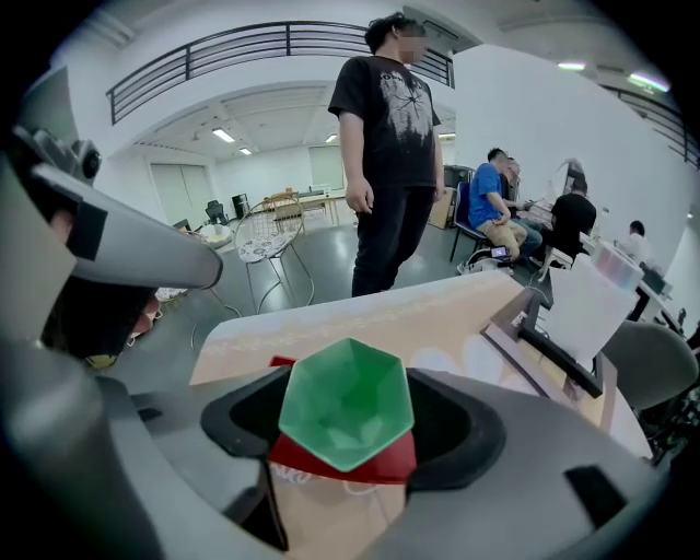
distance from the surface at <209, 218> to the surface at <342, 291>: 484 centimetres
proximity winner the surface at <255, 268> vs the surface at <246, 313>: the surface at <246, 313>
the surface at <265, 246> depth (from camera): 96 centimetres
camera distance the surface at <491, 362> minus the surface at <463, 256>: -147 centimetres
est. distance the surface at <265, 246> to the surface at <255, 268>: 108 centimetres
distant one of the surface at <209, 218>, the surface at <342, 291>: the surface at <209, 218>
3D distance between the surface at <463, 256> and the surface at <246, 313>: 223 centimetres
